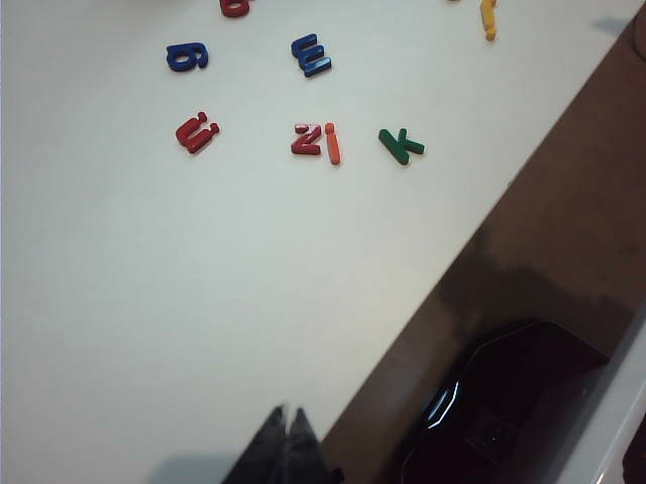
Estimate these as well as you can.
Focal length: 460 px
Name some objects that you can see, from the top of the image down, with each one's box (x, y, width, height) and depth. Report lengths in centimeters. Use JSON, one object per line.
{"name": "blue letter", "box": [167, 42, 41, 30], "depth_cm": 37.0}
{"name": "red letter", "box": [176, 112, 43, 41], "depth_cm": 34.1}
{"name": "red letter", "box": [291, 124, 31, 31], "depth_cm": 33.5}

